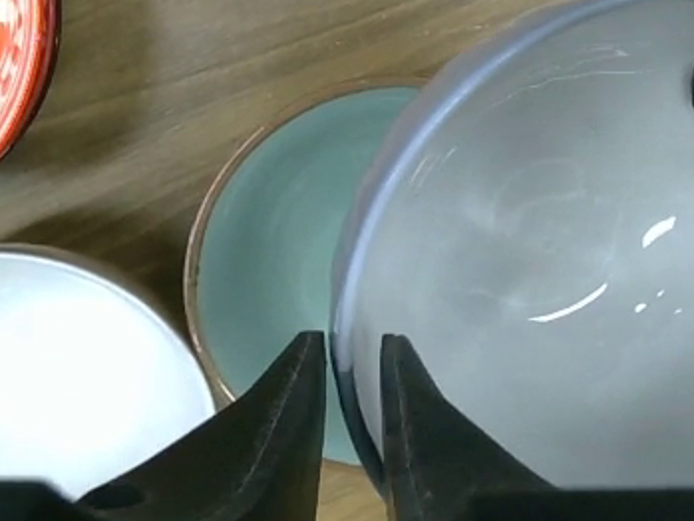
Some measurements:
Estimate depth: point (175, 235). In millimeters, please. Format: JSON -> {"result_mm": 278}
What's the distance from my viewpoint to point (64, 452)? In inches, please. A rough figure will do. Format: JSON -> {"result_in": 11}
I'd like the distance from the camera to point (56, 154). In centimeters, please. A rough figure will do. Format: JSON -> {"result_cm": 27}
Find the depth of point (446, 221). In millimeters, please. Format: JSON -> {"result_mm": 173}
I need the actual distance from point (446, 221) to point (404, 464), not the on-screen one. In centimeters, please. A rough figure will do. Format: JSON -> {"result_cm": 9}
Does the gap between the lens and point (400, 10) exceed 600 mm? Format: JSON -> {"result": false}
